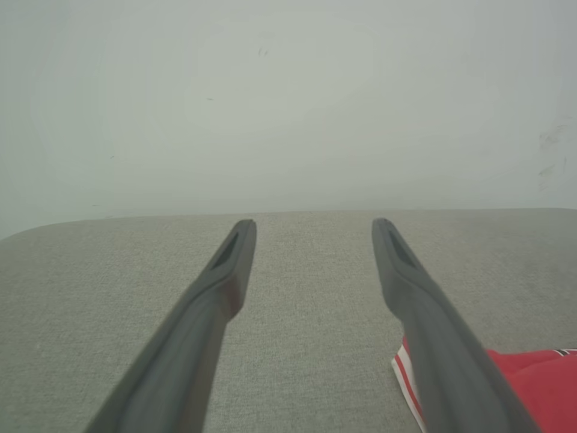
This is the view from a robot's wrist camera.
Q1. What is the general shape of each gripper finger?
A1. Long and narrow, with a rounded tip

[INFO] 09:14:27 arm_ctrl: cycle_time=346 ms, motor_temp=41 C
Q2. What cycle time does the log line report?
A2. The log line reports a cycle time of 346 ms.

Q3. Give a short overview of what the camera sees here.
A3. Two dark grey gripper fingers reach over a plain grey surface, with a pale, slightly marked wall behind it. In the lower right corner, partly hidden by one finger, is a red item with white and dark striped trim that looks like cloth.

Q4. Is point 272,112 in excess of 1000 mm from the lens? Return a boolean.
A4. False

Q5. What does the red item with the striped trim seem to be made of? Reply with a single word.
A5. Fabric

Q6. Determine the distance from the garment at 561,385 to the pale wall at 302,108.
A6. roughly 576 mm

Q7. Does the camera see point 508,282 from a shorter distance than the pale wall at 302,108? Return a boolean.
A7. True

